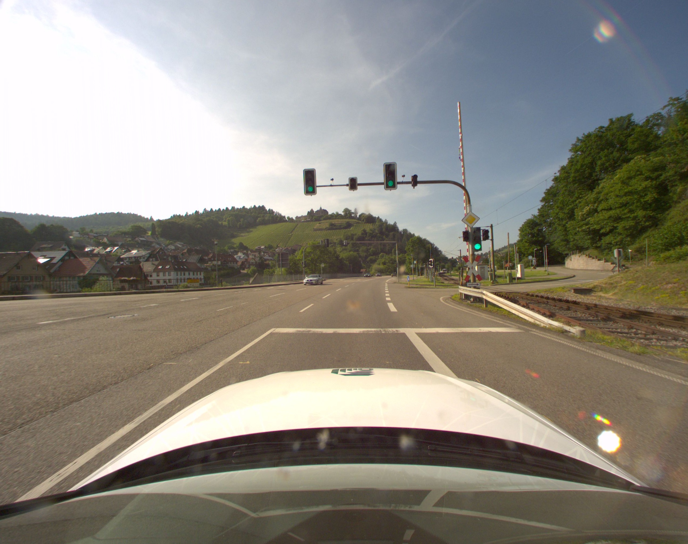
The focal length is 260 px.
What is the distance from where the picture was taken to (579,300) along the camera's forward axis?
15.9 m

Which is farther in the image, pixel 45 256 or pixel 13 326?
pixel 45 256

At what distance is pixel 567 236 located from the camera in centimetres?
6780

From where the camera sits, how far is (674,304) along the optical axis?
12.1m

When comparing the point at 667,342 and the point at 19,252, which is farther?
the point at 19,252

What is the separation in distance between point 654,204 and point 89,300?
6577 centimetres

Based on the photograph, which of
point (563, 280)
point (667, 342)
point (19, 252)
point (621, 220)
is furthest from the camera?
point (19, 252)

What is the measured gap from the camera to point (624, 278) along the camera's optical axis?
56.7ft

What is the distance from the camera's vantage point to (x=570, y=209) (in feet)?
188

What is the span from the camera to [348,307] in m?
11.6

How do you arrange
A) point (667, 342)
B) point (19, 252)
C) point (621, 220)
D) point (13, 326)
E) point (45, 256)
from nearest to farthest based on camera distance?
point (667, 342) < point (13, 326) < point (621, 220) < point (19, 252) < point (45, 256)

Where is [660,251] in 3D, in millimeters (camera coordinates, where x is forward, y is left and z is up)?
(21247, -25712, 1502)

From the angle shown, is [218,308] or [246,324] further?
[218,308]

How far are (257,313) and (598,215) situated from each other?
61.9 metres

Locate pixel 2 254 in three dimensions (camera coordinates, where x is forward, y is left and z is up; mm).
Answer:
(59504, 80089, 3582)

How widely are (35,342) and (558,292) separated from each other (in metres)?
25.8

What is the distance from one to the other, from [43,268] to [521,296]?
96.7 m

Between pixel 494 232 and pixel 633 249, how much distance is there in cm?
2605

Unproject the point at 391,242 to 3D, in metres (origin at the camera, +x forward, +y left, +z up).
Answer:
(38.05, -6.26, 4.05)

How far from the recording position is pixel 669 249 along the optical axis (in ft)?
67.4

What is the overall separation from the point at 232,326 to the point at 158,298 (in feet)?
39.2

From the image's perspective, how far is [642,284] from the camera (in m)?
15.3

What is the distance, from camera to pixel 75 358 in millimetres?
4578
